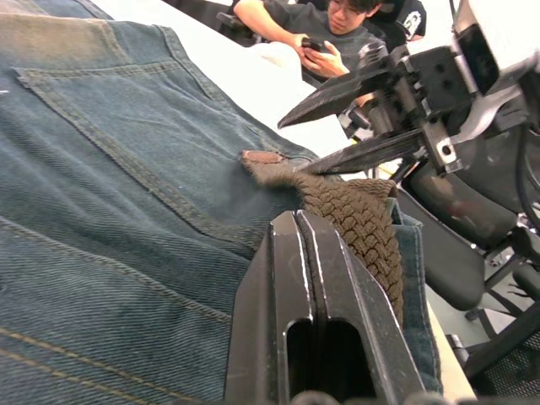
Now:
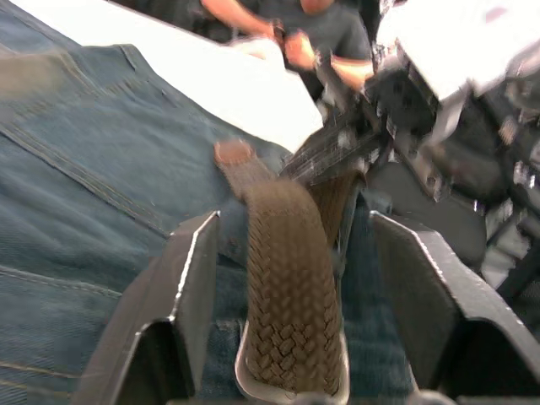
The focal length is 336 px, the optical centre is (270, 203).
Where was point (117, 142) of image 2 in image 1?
[149, 120]
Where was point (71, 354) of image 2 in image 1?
[87, 335]
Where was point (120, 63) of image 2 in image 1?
[158, 44]
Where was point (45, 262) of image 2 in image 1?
[68, 230]
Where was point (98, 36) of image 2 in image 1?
[135, 18]
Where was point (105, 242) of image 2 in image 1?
[131, 219]
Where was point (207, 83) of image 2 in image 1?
[238, 80]
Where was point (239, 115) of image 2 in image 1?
[267, 116]
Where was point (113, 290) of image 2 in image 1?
[138, 271]
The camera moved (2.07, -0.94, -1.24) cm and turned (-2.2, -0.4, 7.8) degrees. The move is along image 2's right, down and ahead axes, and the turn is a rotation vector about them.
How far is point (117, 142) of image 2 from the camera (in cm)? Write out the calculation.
Same point in image 1: (149, 120)
Lens distortion: small
Corrected for the turn = (149, 120) rotated by (2.2, 0.4, -7.8) degrees = (139, 124)
Parallax in x = 139 - 117 = 22 px
Pixels from centre = 139 - 270 = -131 px
Depth = (focal length · move right - pixels from centre · move ahead) / parallax = (336 · 2.07 - (-131) · (-1.24)) / 22 = (695.52 - 162.44) / 22 = 533.08 / 22 = 24.2 cm
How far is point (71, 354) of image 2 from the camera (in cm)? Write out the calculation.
Same point in image 1: (87, 335)
Lens distortion: small
Corrected for the turn = (87, 335) rotated by (2.2, 0.4, -7.8) degrees = (111, 343)
Parallax in x = 111 - 71 = 40 px
Pixels from centre = 111 - 270 = -159 px
Depth = (focal length · move right - pixels from centre · move ahead) / parallax = (336 · 2.07 - (-159) · (-1.24)) / 40 = (695.52 - 197.16) / 40 = 498.36 / 40 = 12.5 cm
